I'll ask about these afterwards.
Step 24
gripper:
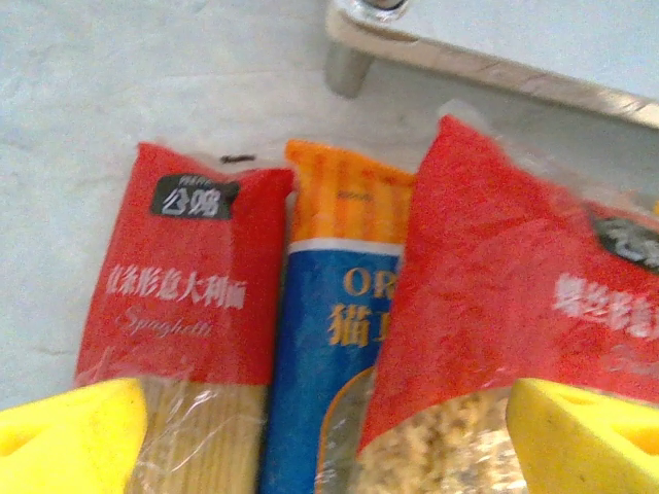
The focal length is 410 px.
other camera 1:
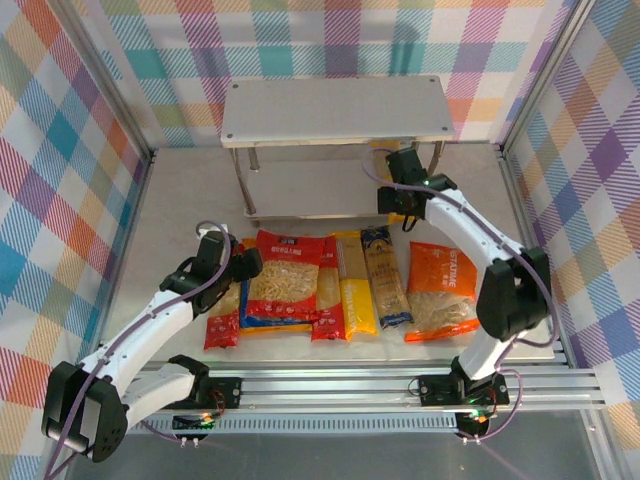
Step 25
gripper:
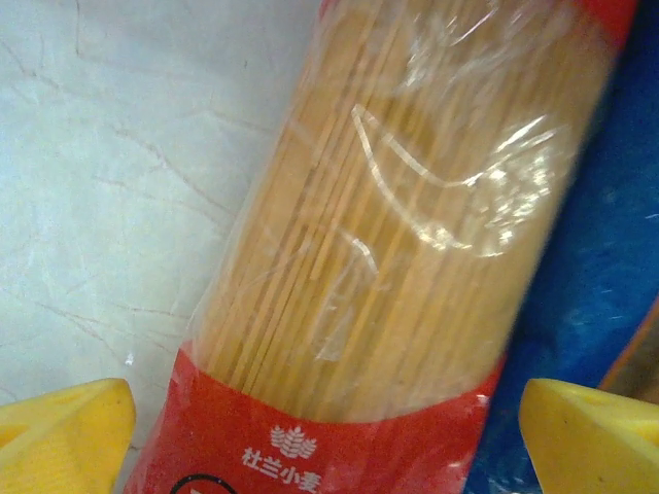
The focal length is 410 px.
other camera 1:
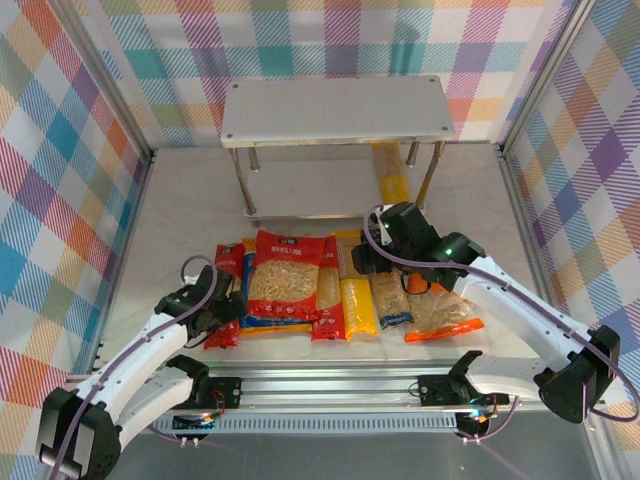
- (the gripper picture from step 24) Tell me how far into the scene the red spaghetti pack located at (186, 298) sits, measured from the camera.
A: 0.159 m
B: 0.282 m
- A
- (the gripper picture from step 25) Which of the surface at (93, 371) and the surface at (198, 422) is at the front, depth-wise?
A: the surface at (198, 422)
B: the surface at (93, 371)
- A
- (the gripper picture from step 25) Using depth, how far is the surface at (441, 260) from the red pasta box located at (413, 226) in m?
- 0.011 m
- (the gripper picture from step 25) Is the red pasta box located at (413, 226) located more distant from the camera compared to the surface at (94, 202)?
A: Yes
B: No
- B
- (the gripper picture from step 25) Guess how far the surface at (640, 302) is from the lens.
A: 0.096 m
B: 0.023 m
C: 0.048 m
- A
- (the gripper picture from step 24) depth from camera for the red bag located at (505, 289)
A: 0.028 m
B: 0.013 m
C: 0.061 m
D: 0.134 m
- D
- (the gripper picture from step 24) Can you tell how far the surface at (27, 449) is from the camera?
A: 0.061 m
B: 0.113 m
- A
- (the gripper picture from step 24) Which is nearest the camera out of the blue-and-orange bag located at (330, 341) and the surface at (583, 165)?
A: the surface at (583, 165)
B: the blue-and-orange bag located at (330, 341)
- B
